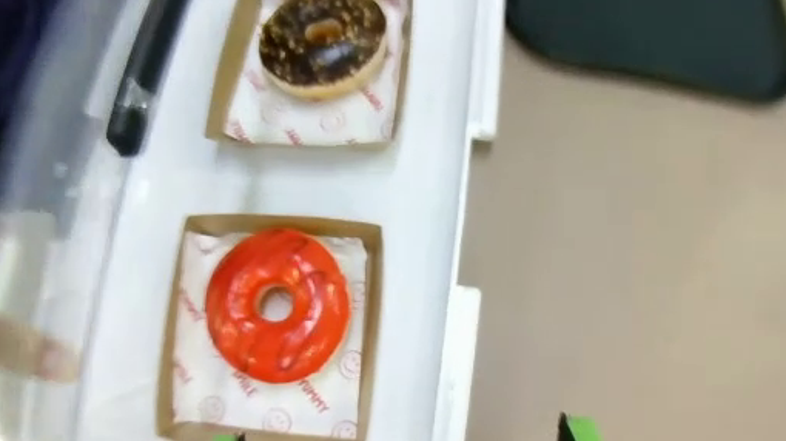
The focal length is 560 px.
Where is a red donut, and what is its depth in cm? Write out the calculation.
Position in the image: (287, 350)
Opposite edges: (231, 364), (324, 247)
Apparent size = √((324 - 231)² + (364 - 247)²) = 149 px
Actual size ≈ 8.9 cm
Distance from the camera = focal length · actual size / apparent size = 560 · 8.9 / 149 = 33.4 cm
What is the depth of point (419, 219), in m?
0.36
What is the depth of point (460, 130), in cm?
36.7
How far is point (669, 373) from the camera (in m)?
0.32
